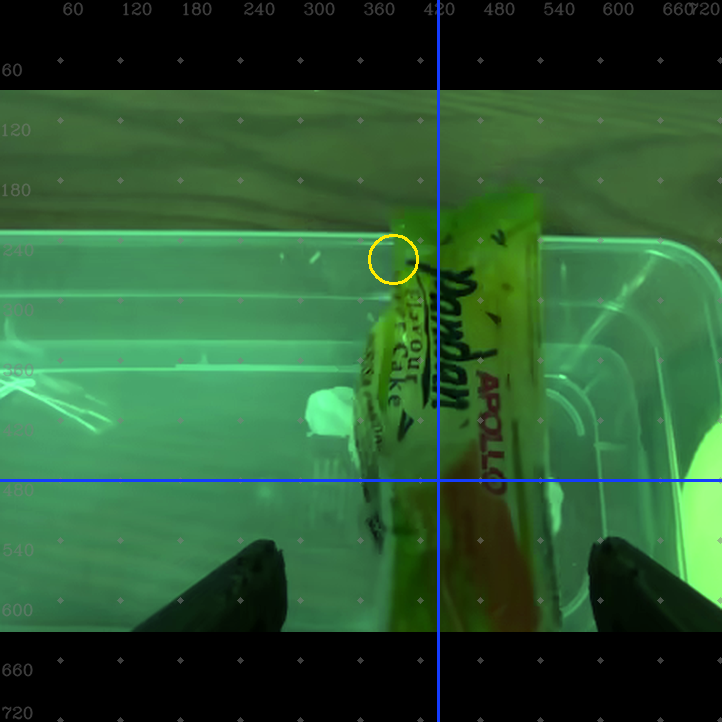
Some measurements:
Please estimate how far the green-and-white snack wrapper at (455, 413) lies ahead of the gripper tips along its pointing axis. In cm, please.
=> 3.9
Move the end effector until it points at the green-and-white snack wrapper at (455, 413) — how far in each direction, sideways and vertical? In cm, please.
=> 0.6 right; 1.0 up
